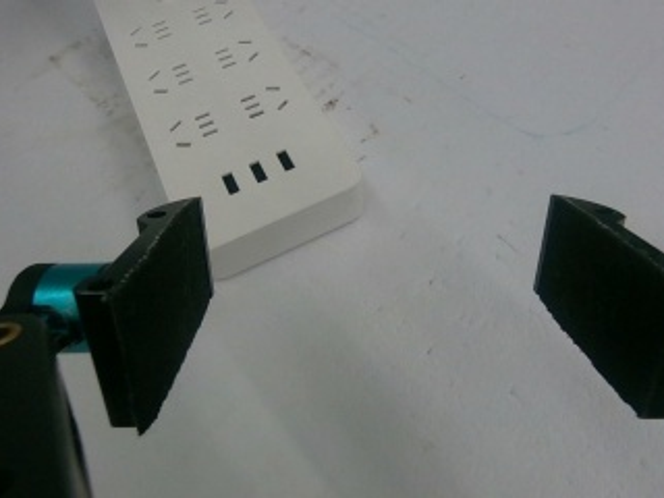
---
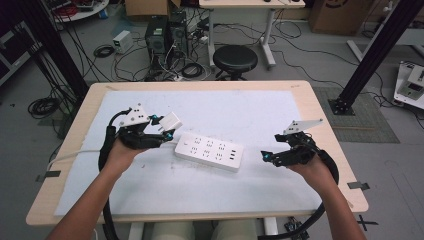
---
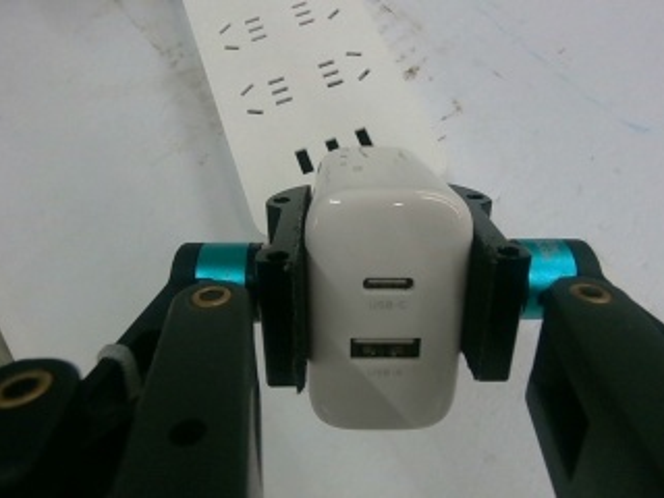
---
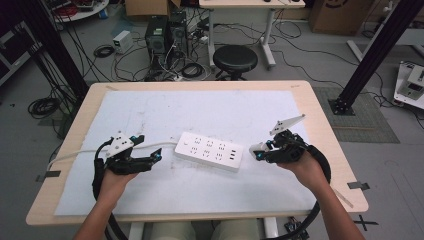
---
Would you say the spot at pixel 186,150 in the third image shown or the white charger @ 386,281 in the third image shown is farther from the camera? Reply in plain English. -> The spot at pixel 186,150 in the third image shown sits farther back.
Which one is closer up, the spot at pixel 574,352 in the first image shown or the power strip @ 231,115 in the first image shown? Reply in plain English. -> the spot at pixel 574,352 in the first image shown
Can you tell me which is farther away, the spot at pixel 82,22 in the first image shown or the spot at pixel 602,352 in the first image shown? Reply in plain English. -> the spot at pixel 82,22 in the first image shown
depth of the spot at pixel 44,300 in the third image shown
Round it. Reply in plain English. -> 21 centimetres from the camera.
